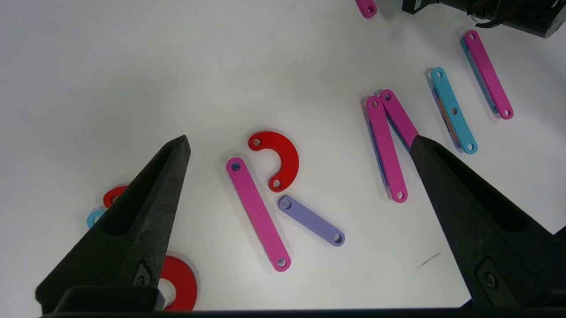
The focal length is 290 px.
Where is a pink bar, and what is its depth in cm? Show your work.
Location: (252, 202)
Edge pixels: (231, 158), (285, 270)
Size in pixels = √((285 - 231)² + (270 - 158)²) = 124 px
Real size ≈ 13.1 cm
Distance from the camera = focal length × real size / size in pixels = 290 × 13.1 / 124 = 30.6 cm
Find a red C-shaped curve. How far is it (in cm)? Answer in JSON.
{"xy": [272, 140], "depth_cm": 31.4}
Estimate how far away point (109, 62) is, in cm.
29.0
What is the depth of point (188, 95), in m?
0.304
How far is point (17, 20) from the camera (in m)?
0.276
